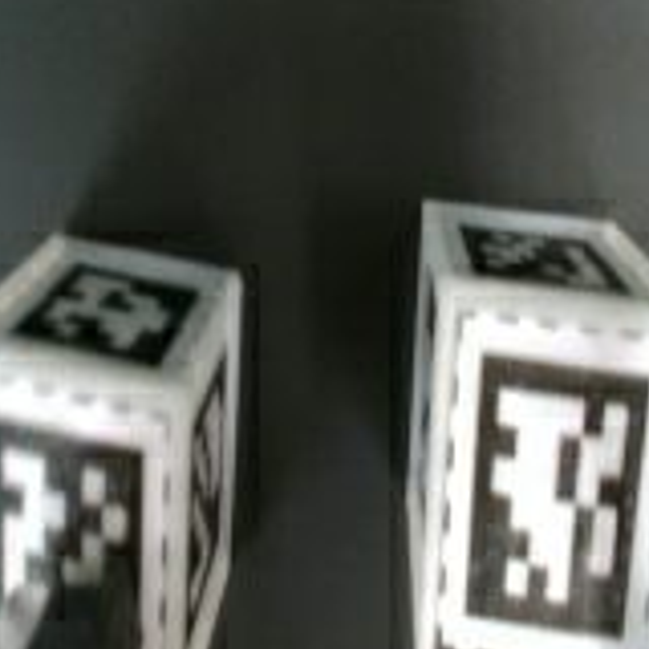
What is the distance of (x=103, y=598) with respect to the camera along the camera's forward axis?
76 millimetres

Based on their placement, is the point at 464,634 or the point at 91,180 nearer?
the point at 464,634

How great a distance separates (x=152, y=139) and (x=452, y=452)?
0.187ft

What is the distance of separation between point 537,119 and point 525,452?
36mm

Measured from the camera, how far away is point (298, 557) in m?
0.114

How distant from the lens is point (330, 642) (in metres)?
0.116

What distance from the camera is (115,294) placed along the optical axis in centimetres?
9.8

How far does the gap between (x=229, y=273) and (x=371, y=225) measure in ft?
0.078

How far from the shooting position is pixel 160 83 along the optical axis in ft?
0.336

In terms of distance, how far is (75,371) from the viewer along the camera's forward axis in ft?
0.262

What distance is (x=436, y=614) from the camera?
7.9cm

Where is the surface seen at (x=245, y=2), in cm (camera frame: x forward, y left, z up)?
(9.9, 1.2, 2.8)

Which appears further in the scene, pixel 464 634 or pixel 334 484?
pixel 334 484

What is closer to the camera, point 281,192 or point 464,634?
point 464,634

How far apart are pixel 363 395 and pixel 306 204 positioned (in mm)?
21

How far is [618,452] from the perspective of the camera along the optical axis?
7.4 centimetres

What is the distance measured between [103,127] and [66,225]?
0.011 m

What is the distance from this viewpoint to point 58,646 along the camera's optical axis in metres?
0.069

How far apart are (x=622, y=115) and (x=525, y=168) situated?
1.5 centimetres

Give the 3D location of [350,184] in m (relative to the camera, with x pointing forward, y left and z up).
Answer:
(0.102, -0.004, 0.013)

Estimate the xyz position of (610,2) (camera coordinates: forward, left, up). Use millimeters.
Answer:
(94, -43, 28)
